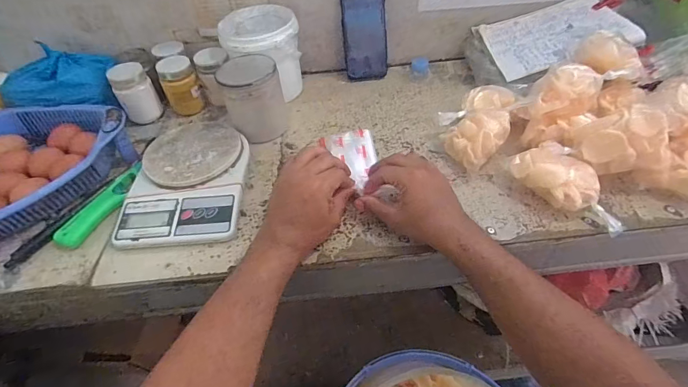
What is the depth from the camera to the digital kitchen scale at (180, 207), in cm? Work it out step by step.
Edges: (112, 245), (246, 139)
Physical span parallel to the image plane ≈ 23.4 cm
Apparent span = √((246 − 112)² + (245 − 139)²) = 171 px
Focal length ≈ 370 px
Distance from the camera = focal length × physical span ÷ apparent span = 370 × 23.4 ÷ 171 = 50.6 cm
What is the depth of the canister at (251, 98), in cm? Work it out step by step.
Edges: (242, 55), (265, 142)
Physical span parallel to the image plane ≈ 13.7 cm
Apparent span = √((265 − 242)² + (142 − 55)²) = 90 px
Distance from the camera = focal length × physical span ÷ apparent span = 370 × 13.7 ÷ 90 = 56.3 cm
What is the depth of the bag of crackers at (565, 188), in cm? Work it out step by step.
Edges: (516, 154), (622, 232)
Physical span parallel to the image plane ≈ 15.7 cm
Apparent span = √((622 − 516)² + (232 − 154)²) = 132 px
Distance from the camera = focal length × physical span ÷ apparent span = 370 × 15.7 ÷ 132 = 44.0 cm
